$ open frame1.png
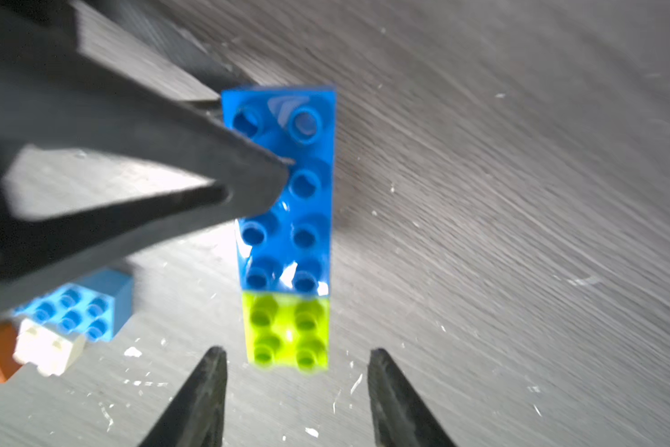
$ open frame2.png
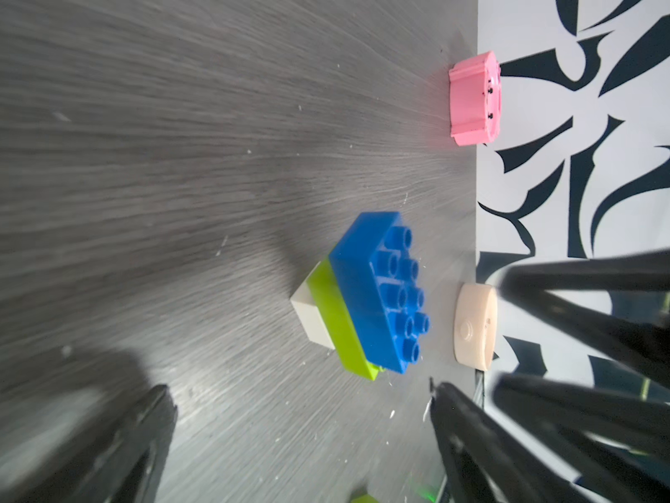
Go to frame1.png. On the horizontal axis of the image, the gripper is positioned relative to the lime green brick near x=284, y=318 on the right.
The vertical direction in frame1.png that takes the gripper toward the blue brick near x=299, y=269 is up.
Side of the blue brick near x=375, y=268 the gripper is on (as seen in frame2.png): left
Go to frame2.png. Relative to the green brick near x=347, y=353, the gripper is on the left.
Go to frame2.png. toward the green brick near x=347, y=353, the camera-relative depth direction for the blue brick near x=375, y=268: farther
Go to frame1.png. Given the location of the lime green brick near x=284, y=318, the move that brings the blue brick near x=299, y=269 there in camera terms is 6 millimeters left, 18 millimeters down and 8 millimeters forward.
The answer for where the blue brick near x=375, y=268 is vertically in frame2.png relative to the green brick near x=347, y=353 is up.
